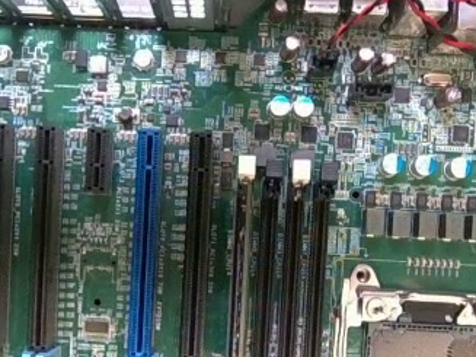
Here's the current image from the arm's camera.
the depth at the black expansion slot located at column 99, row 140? around 0.228 m
